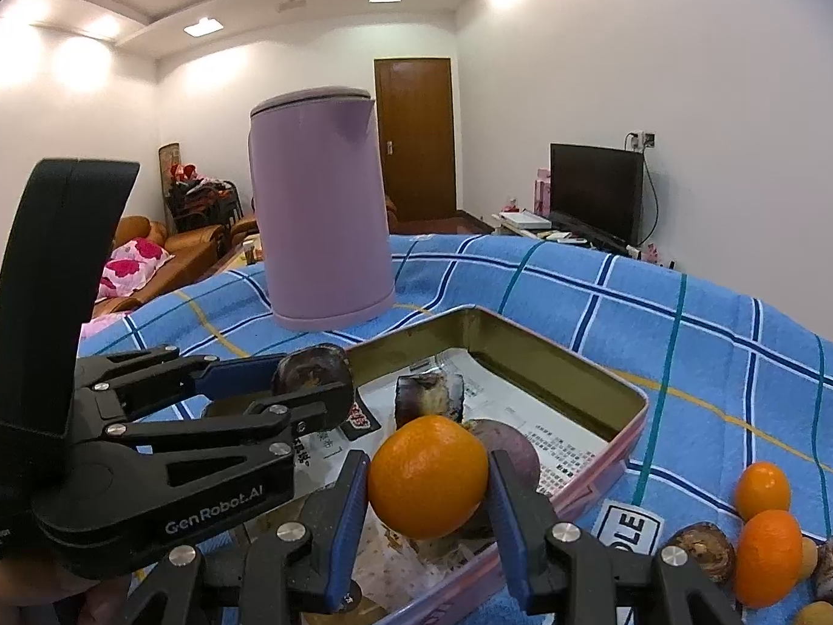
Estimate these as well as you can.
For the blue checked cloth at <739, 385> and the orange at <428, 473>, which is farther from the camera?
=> The blue checked cloth is more distant.
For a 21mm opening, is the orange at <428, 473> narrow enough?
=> No
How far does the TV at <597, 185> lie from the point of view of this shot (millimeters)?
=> About 1555mm.
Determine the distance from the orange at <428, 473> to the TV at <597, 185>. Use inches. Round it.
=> I'd say 76in.
